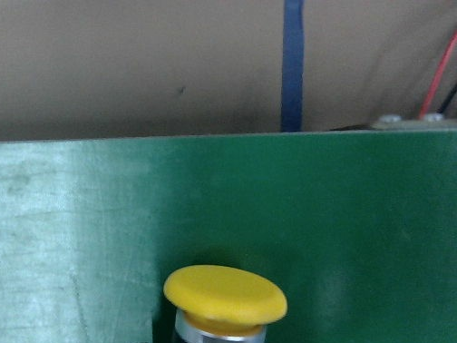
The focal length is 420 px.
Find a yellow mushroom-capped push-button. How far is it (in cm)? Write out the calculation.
Position in the image: (226, 301)
Endpoints: (165, 283), (280, 318)
Apparent size = √((280 − 165)² + (318 − 283)²) = 120 px
Physical size ≈ 4.1 cm
Distance = focal length × physical size ÷ apparent size = 420 × 4.1 ÷ 120 = 14.3 cm
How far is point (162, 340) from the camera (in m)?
0.17
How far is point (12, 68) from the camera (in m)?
0.23
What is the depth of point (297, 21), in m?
0.21
